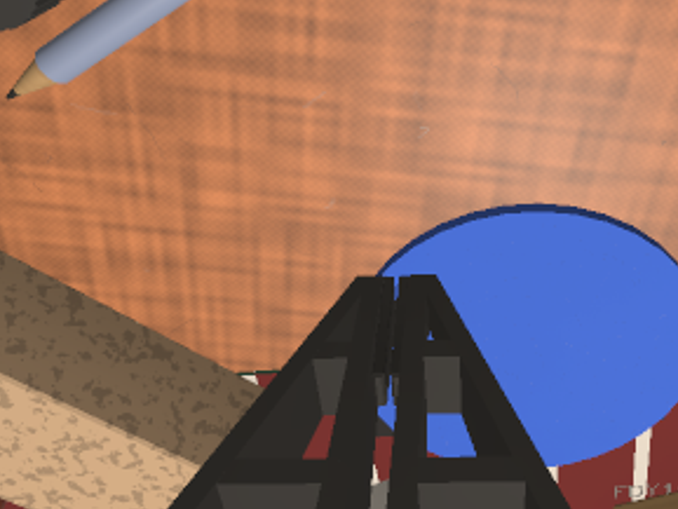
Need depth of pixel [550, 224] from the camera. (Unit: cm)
16.5 centimeters
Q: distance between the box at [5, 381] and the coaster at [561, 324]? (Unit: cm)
14.3 centimeters
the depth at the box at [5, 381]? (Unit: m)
0.178 meters
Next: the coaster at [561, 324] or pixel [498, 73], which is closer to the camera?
Pixel [498, 73]
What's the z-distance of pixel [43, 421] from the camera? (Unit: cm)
18.5 centimeters
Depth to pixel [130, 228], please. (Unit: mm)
190 millimeters
